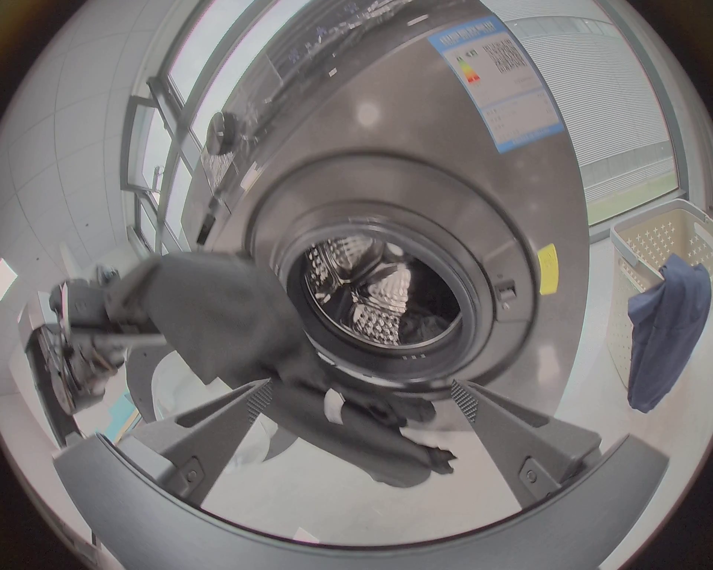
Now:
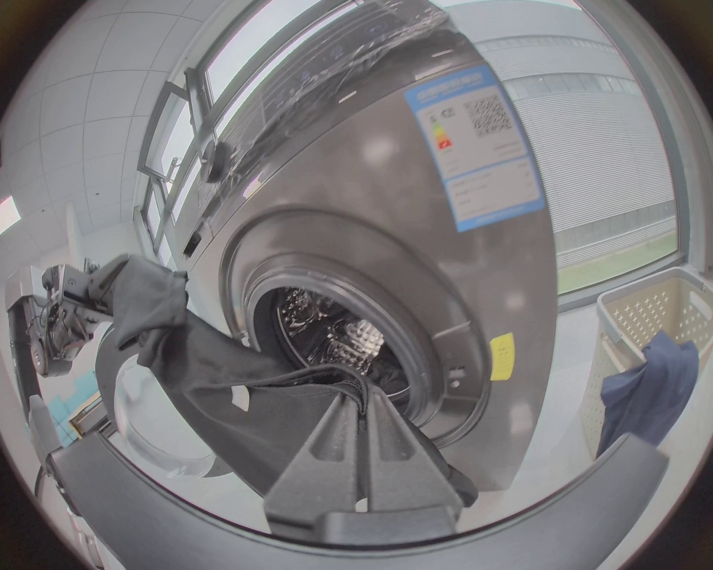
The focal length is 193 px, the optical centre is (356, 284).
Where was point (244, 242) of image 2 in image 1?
[267, 208]
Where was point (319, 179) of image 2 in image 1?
[354, 121]
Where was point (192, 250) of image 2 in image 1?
[206, 236]
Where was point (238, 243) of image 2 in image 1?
[259, 211]
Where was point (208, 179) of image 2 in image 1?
[219, 151]
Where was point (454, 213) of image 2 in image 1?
[493, 137]
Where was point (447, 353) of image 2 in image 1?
[497, 275]
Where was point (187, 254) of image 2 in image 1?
[200, 243]
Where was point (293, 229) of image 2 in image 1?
[326, 178]
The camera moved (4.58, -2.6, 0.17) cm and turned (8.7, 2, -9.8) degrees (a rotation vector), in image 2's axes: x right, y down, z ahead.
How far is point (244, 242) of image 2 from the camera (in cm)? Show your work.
Same point in image 1: (267, 208)
Lens distortion: too large to triangulate
Estimated depth ≈ 24.2 cm
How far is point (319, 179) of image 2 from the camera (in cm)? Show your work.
Same point in image 1: (354, 121)
Lens distortion: too large to triangulate
Estimated depth ≈ 15.0 cm
